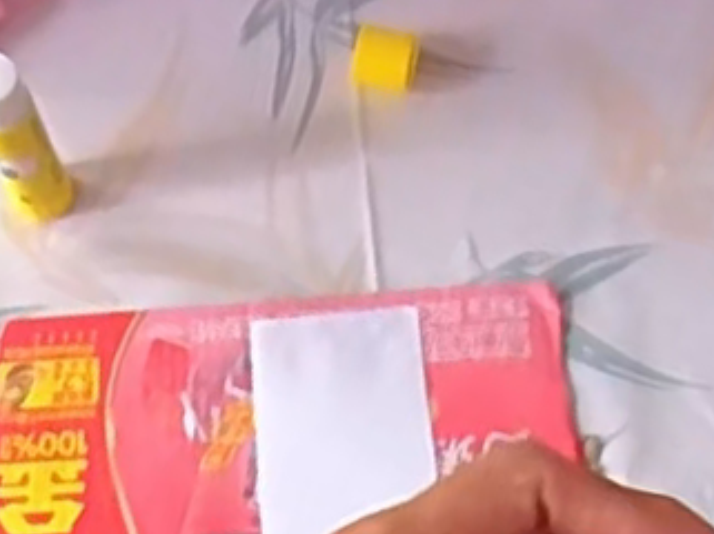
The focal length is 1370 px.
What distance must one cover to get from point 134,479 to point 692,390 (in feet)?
0.87

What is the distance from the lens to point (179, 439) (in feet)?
2.10

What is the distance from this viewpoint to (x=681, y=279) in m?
0.67

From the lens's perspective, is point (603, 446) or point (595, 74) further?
point (595, 74)

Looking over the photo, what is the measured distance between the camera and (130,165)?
711 mm

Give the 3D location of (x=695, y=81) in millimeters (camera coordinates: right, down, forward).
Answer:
(175, -96, 718)

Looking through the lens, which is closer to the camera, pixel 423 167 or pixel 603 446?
pixel 603 446

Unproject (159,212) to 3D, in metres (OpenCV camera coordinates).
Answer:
(-0.099, -0.027, 0.697)

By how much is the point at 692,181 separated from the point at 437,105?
0.14 meters

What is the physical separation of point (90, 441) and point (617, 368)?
0.25 meters

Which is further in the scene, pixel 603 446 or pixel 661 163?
pixel 661 163

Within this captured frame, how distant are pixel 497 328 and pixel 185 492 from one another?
0.17 meters

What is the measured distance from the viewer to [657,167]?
0.69m

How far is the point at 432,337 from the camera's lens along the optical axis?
65.2cm

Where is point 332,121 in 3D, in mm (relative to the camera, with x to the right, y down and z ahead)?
(-13, -75, 716)

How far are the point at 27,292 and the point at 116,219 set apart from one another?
58 millimetres

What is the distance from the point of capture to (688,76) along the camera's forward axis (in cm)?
71.9

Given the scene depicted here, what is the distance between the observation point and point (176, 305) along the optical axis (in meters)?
0.67

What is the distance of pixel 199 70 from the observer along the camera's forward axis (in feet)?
2.42

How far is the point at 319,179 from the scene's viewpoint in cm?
70.5

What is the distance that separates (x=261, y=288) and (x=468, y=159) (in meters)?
0.12
